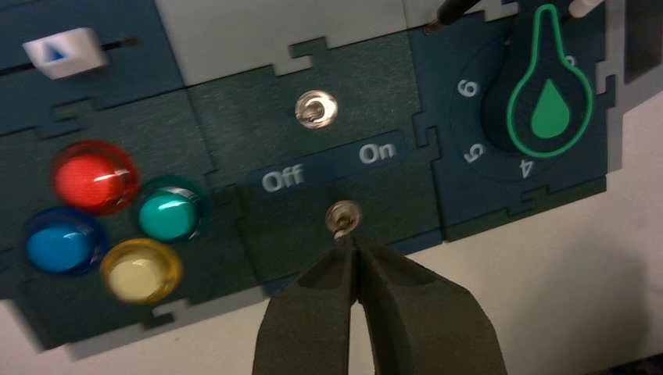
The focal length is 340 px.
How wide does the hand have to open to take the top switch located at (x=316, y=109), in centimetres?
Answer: Just about 1.9 cm.
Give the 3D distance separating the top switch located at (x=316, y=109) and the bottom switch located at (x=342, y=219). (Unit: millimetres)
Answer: It's about 53 mm.
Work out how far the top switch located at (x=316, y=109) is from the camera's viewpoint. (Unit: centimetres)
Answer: It's roughly 14.9 cm from the lens.
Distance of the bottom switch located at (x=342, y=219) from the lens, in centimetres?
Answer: I'd say 16.5 cm.
